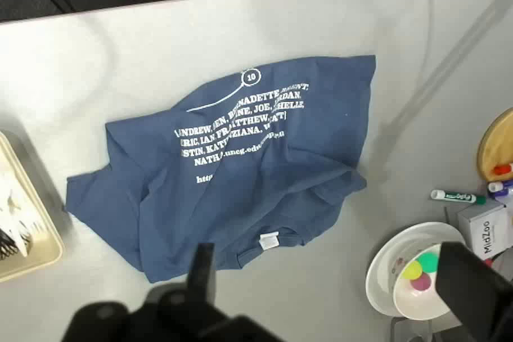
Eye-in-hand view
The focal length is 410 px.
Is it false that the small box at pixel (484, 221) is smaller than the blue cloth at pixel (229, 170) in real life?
no
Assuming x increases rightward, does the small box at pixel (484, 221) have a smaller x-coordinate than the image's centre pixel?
no
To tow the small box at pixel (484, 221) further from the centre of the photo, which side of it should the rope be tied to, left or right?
right
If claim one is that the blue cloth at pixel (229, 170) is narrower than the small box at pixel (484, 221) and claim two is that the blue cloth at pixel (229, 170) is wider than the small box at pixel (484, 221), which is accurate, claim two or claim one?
claim two
